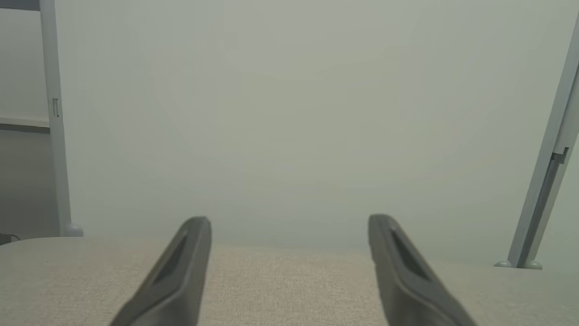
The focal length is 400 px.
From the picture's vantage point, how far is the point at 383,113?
775 mm

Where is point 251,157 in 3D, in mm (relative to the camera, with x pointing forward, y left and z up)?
(788, 75, 10)

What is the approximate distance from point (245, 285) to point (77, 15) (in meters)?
0.60

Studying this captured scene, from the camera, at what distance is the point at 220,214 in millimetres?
812

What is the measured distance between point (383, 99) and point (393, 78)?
41 mm

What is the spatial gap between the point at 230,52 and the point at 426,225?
1.716 feet

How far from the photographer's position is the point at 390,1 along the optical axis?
732mm

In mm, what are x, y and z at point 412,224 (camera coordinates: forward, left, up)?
(820, -258, -130)

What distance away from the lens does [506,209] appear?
82.3cm

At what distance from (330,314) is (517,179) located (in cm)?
61.7

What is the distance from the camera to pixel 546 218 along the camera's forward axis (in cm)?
82.9

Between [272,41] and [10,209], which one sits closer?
[272,41]

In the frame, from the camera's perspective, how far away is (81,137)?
2.554ft

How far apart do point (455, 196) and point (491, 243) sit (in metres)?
0.14

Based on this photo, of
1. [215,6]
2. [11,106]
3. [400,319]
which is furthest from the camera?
[11,106]

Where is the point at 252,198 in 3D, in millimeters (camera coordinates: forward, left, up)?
(806, 74, -73)

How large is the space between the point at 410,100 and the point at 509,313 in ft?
1.50

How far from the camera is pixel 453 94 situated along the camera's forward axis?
2.532 ft

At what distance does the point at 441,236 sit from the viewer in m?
0.83

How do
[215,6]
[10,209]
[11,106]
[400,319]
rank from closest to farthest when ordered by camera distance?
1. [400,319]
2. [215,6]
3. [10,209]
4. [11,106]

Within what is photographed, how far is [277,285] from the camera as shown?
0.44m

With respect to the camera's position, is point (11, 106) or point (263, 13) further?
point (11, 106)

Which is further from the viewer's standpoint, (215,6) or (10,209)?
(10,209)
